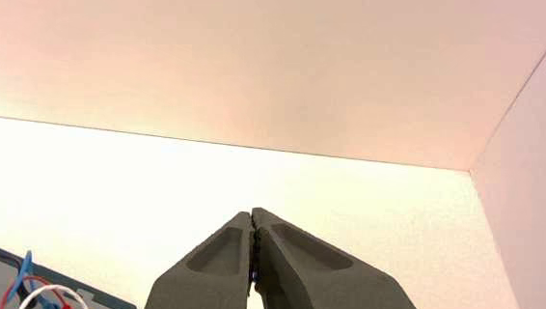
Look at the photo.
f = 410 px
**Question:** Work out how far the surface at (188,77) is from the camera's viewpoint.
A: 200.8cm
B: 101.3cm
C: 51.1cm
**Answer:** C

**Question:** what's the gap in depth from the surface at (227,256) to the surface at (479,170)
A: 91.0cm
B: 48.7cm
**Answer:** B

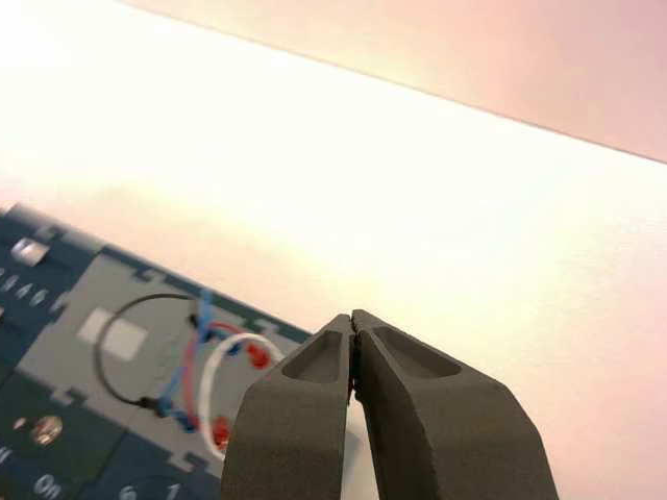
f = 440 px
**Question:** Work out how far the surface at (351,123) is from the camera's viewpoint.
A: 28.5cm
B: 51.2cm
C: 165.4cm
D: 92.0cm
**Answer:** B

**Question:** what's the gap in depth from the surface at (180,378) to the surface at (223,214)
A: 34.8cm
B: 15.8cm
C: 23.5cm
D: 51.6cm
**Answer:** B

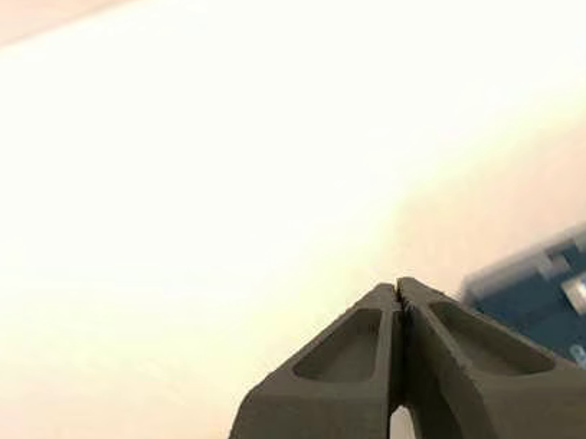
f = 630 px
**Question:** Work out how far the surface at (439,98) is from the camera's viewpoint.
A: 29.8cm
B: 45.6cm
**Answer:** B

